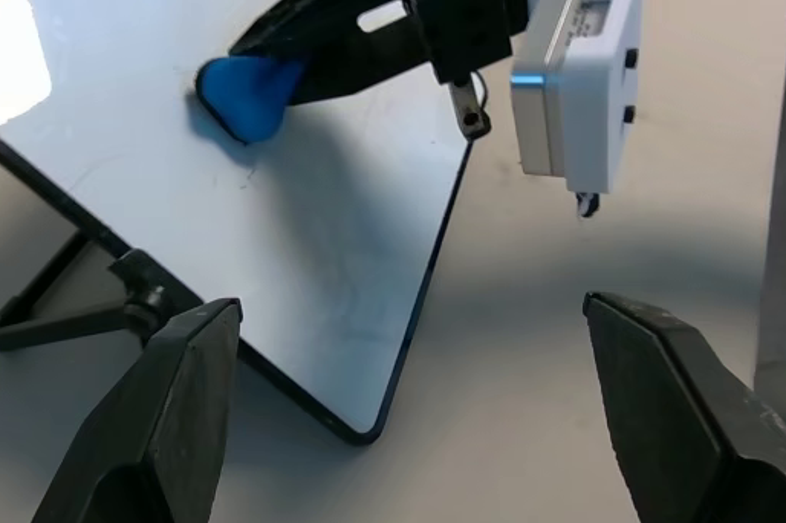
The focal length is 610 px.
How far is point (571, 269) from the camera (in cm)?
17.8
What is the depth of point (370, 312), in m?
0.146
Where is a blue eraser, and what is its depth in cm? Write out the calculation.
Position in the image: (248, 90)
Opposite edges: (197, 93), (288, 104)
Apparent size = √((288 − 197)² + (104 − 93)²) = 92 px
Physical size ≈ 1.9 cm
Distance = focal length × physical size ÷ apparent size = 610 × 1.9 ÷ 92 = 12.6 cm
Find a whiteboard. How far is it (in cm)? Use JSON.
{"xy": [312, 225], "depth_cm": 14.0}
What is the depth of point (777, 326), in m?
0.904
